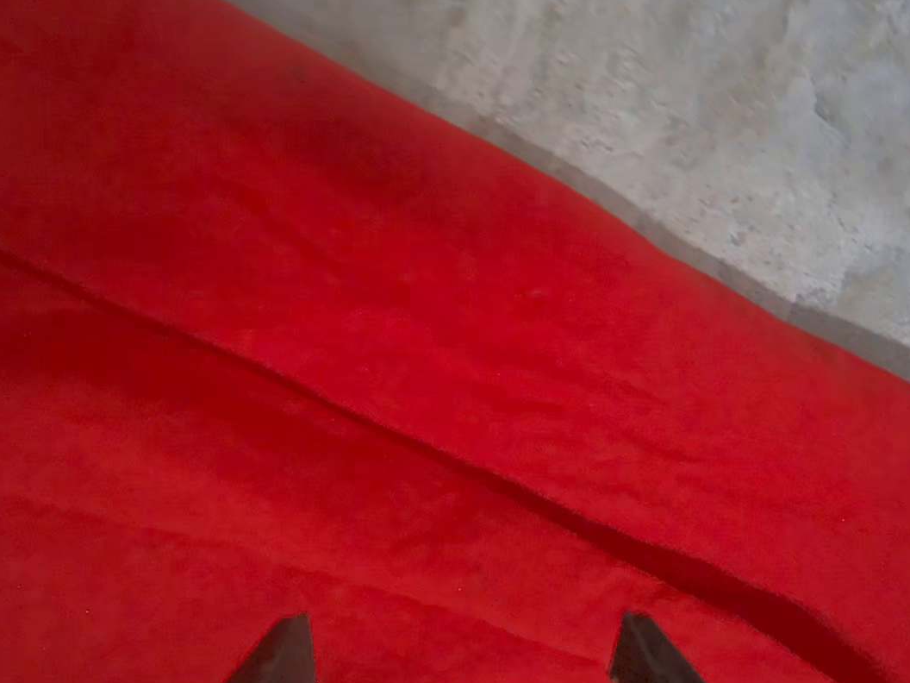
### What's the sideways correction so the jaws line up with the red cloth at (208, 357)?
About 65mm left.

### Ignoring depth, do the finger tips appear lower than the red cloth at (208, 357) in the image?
Yes.

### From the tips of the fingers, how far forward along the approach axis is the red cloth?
66mm ahead.

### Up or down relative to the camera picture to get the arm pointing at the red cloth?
The answer is up.

